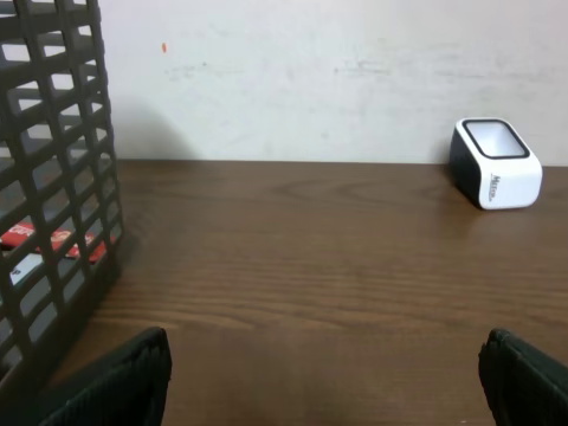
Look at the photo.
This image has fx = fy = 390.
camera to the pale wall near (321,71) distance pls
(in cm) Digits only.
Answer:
55.0
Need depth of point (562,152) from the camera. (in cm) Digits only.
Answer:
58.2
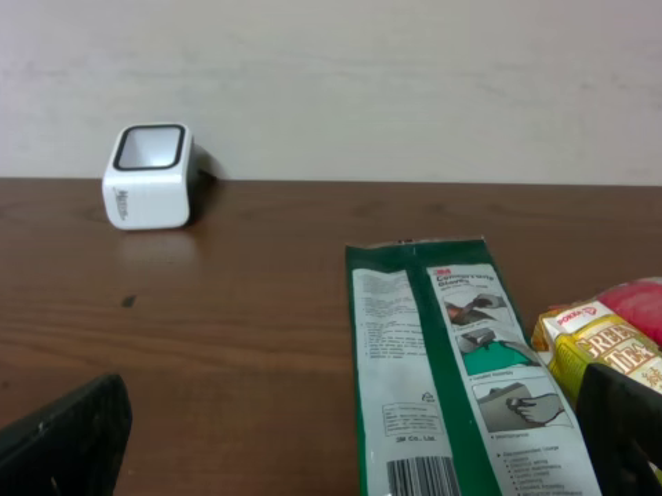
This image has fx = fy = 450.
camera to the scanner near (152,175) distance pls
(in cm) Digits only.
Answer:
48.2
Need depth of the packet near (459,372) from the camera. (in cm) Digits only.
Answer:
30.0
